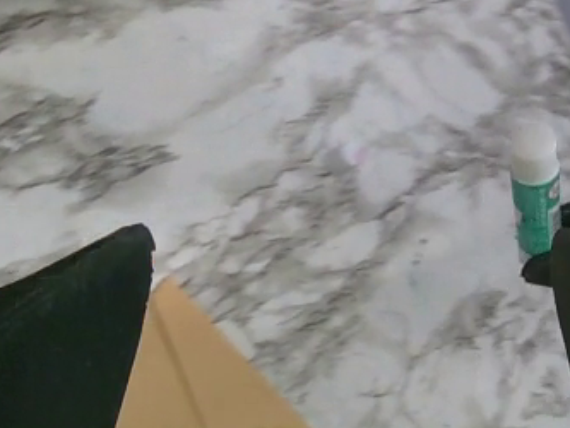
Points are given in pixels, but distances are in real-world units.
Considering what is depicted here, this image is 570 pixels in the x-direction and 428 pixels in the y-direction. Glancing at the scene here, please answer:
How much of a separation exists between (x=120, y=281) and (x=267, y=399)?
289 mm

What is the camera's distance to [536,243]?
285 mm

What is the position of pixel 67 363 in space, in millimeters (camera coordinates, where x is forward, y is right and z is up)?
(117, -35, -24)

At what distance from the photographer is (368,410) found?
451 mm

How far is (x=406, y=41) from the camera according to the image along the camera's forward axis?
57.5 cm

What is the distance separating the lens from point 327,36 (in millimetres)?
521

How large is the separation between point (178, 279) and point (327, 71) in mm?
206

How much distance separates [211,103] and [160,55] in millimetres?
43

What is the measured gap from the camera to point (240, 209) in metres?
0.434

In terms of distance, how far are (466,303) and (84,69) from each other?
33.0 cm

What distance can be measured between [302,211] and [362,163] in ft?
0.241

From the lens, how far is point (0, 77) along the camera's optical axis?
1.218 ft

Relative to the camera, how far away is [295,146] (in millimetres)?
473

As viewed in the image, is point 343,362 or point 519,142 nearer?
point 519,142

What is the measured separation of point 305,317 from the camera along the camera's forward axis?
44.1 centimetres

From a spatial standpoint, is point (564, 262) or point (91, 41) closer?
point (564, 262)

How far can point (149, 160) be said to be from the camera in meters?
0.408

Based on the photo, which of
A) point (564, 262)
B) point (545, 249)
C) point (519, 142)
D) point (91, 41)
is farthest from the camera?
point (91, 41)

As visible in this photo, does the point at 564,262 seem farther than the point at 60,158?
No

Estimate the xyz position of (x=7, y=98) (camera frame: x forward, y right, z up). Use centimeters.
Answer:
(37.0, -14.4, 6.1)

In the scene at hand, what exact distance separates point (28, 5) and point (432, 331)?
0.345 m

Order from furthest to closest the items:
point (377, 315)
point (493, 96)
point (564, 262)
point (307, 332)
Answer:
point (493, 96), point (377, 315), point (307, 332), point (564, 262)

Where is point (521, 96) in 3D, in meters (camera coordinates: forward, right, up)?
(0.663, 0.244, 0.121)
